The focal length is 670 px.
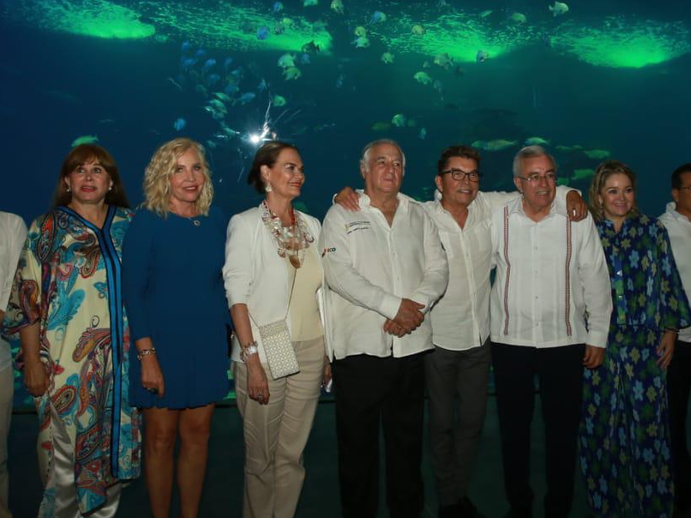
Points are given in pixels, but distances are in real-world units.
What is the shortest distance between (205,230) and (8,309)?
0.76 meters

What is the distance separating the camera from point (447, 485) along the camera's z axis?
123 inches

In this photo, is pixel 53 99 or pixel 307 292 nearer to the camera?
pixel 307 292

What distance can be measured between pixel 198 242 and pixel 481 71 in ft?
37.5

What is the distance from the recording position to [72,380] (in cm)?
248

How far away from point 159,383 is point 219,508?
1321 mm

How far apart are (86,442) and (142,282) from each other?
60cm

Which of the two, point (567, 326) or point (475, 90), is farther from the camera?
point (475, 90)

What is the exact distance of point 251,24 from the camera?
12836mm

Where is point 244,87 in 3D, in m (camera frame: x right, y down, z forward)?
(-1.85, -3.17, 12.31)

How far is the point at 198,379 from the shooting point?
2.54 m

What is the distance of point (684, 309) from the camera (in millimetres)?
2908

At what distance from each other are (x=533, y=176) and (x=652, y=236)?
618 mm

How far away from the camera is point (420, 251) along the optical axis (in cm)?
287

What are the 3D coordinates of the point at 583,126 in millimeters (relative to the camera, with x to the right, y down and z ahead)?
(8234, -4587, 22702)

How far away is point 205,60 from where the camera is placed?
41.6 feet

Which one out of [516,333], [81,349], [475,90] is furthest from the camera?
[475,90]

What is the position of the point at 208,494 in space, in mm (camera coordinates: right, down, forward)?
(-729, 1256, 3732)

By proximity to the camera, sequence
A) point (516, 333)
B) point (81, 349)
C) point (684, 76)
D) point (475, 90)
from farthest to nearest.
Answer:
point (684, 76)
point (475, 90)
point (516, 333)
point (81, 349)

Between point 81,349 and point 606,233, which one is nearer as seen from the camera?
point 81,349

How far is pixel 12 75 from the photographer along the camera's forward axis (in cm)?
1485

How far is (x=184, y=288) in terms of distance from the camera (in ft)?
8.34

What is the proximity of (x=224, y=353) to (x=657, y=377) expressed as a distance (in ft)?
6.16
